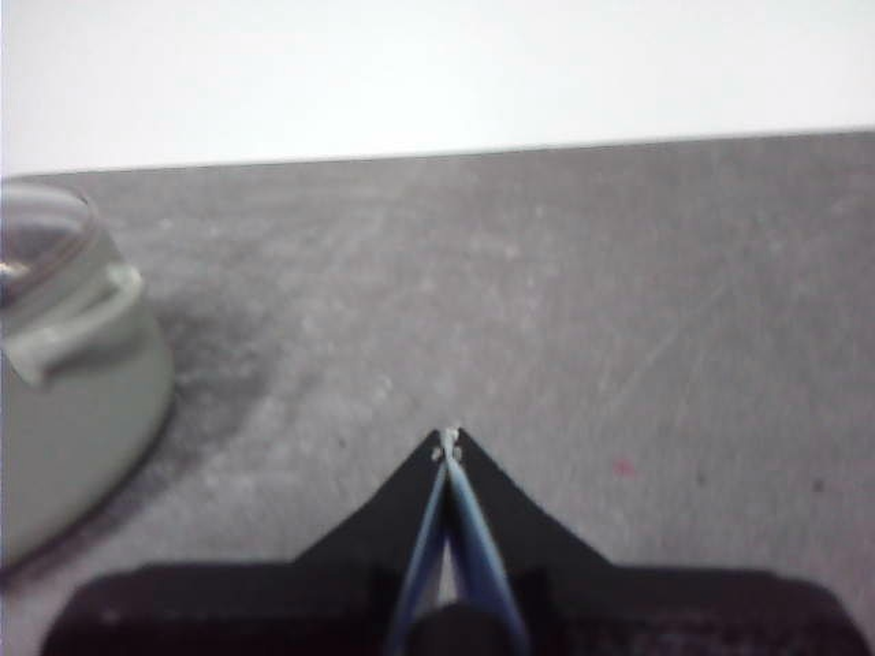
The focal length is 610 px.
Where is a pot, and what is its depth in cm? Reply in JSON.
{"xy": [69, 397], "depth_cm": 29.3}
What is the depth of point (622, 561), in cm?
27.6
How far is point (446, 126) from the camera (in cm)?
77.1
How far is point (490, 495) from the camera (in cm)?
9.8
